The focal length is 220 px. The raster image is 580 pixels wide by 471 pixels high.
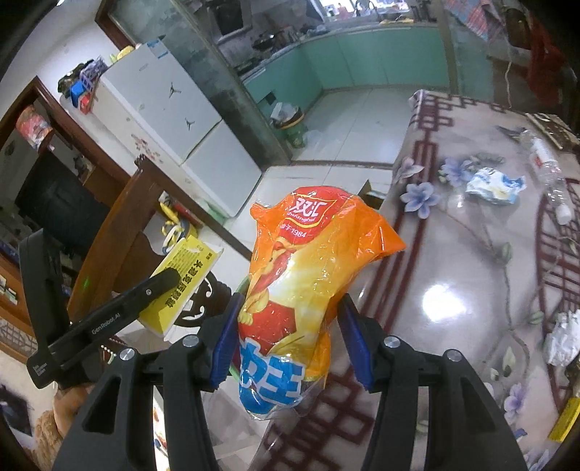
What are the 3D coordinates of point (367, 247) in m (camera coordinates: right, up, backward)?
(0.038, -0.001, -0.107)

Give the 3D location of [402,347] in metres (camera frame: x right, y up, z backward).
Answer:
(0.042, -0.039, -0.070)

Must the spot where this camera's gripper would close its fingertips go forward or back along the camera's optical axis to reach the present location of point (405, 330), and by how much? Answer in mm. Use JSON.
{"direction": "forward", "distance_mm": 78}

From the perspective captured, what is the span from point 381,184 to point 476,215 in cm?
110.9

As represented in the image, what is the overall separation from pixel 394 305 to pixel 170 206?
1821mm

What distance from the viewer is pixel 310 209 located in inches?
4.87

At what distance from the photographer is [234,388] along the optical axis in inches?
39.40

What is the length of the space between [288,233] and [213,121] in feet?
5.087

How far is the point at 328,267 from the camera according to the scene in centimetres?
9.7

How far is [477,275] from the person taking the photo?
0.628 feet

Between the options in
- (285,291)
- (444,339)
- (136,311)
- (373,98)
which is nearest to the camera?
(285,291)

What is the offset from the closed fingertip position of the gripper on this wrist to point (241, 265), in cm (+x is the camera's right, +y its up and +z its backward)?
(-31.8, -9.7, -128.6)

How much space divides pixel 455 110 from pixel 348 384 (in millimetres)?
559

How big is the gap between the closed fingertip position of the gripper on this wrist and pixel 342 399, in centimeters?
15.8

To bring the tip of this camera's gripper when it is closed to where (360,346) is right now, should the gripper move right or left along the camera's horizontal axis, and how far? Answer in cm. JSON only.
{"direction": "right", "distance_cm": 2.5}

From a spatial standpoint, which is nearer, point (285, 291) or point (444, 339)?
point (285, 291)

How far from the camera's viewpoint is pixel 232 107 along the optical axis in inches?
54.41

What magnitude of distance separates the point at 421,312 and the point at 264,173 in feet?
5.887

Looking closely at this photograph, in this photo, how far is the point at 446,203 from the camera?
0.253 metres

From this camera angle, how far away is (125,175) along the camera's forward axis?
1331mm

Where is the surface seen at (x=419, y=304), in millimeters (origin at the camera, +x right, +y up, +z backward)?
(144, -67, -214)

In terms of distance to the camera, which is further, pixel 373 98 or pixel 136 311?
pixel 373 98

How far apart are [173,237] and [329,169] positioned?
1350 millimetres

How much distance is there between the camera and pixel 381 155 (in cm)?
135.1

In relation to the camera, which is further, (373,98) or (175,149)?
(373,98)

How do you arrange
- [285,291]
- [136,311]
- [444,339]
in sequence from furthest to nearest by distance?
[444,339]
[136,311]
[285,291]

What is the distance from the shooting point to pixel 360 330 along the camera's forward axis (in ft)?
0.269
